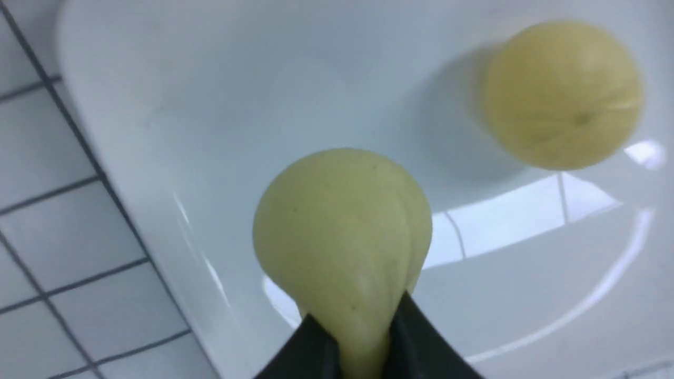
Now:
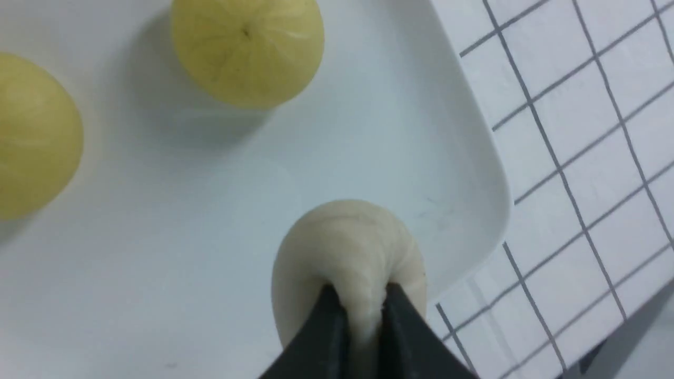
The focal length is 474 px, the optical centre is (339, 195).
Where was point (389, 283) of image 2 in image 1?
on the gripper
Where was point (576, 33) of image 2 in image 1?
out of view
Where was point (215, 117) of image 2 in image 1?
[487, 158]
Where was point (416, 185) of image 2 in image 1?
[644, 247]
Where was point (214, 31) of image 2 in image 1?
[552, 113]
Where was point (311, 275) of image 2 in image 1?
moved
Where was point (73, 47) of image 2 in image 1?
[388, 77]
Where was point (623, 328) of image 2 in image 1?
out of view
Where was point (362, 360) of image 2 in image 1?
on the gripper
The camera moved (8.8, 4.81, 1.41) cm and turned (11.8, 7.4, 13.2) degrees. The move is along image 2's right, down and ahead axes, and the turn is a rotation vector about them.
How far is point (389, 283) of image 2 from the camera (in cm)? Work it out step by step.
In image 1: it moves with the camera, so can't triangulate
Depth by eye ≈ 11.4 cm
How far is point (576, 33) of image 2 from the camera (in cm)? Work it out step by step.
In image 1: out of view, so can't triangulate
Depth by eye ≈ 25.8 cm
